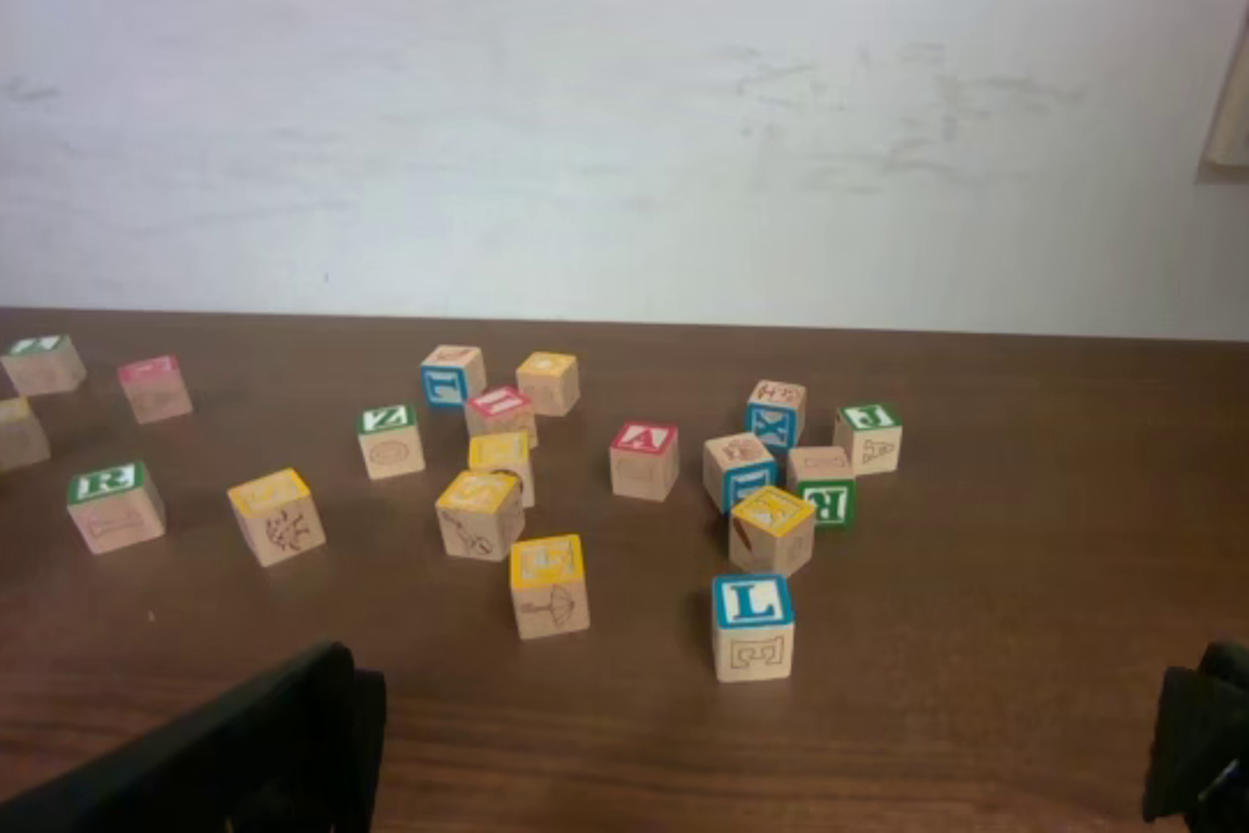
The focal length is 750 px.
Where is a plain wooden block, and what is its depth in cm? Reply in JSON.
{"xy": [276, 510], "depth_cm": 36.4}
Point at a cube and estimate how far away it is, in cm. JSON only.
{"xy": [116, 507], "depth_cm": 37.1}
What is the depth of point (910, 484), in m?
0.437
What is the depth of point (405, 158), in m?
0.587
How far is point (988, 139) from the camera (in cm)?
57.2
